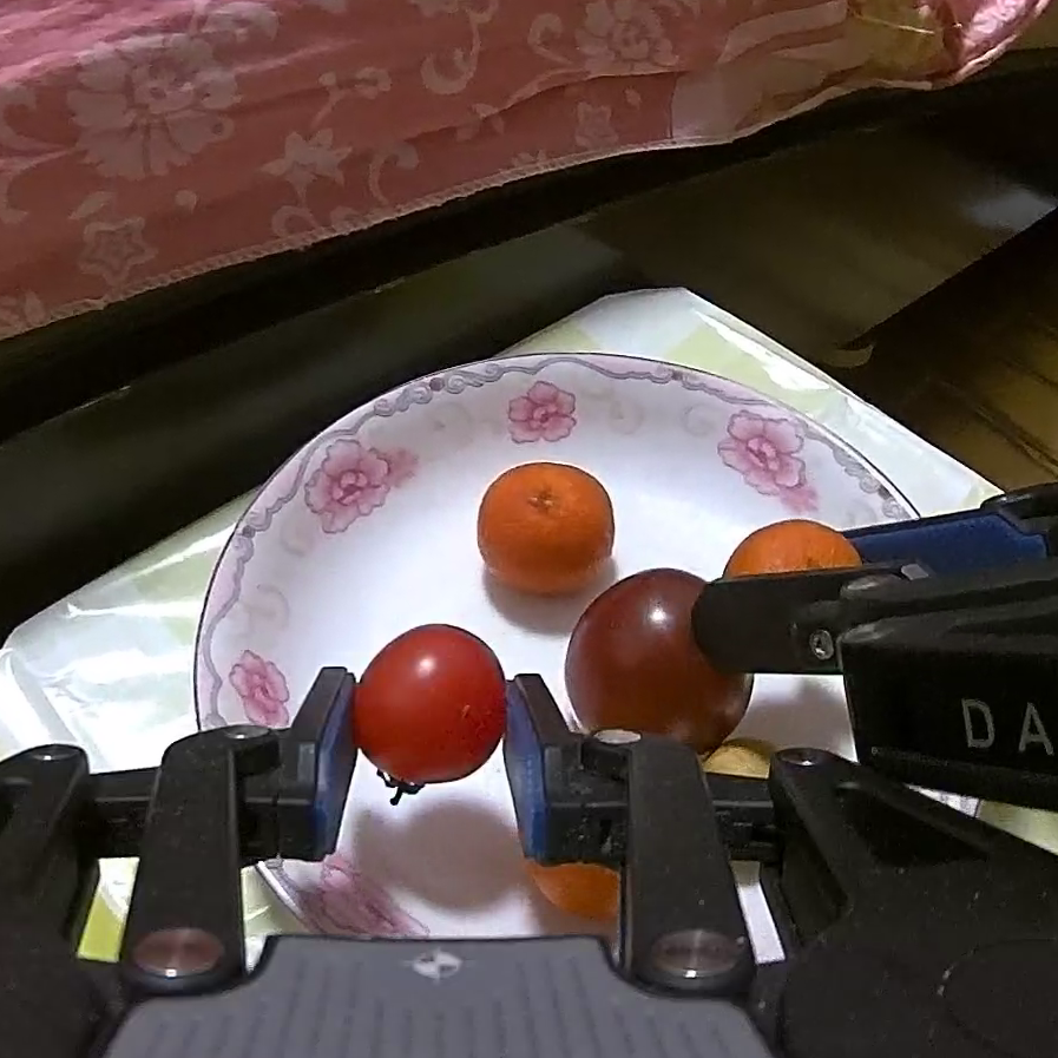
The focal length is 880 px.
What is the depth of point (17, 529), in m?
0.22
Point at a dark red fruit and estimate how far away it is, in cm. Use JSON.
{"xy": [645, 655], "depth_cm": 17.0}
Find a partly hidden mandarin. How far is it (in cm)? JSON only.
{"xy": [575, 887], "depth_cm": 15.3}
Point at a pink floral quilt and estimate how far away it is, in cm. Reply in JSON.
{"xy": [76, 59], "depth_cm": 18.0}
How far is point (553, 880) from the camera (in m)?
0.15
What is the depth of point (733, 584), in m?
0.16
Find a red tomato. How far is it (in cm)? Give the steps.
Pixel: (429, 704)
Edges: (428, 625), (428, 784)
Span in the image = 784 - 625 = 159 px
Physical span ≈ 2.8 cm
Distance = focal length × physical span / span in the image = 880 × 2.8 / 159 = 15.5 cm
